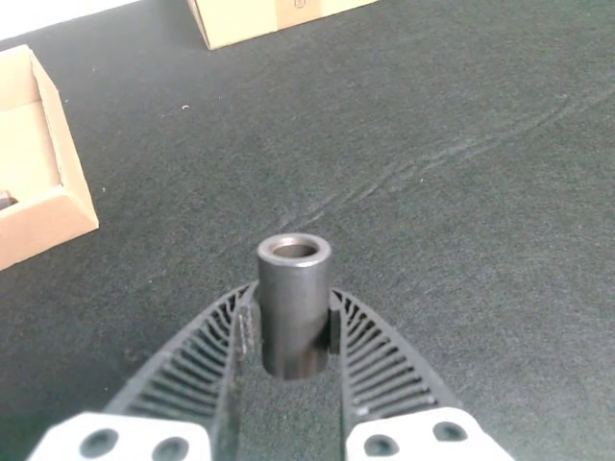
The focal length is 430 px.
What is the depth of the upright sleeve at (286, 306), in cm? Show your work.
Real size ≈ 1.9 cm
Edge pixels: (259, 306), (329, 306)
Size in pixels = 329 - 259 = 70 px
Depth = focal length × real size / size in pixels = 430 × 1.9 / 70 = 11.7 cm
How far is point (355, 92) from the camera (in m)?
0.333
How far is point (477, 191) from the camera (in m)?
0.278
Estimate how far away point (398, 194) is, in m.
0.280
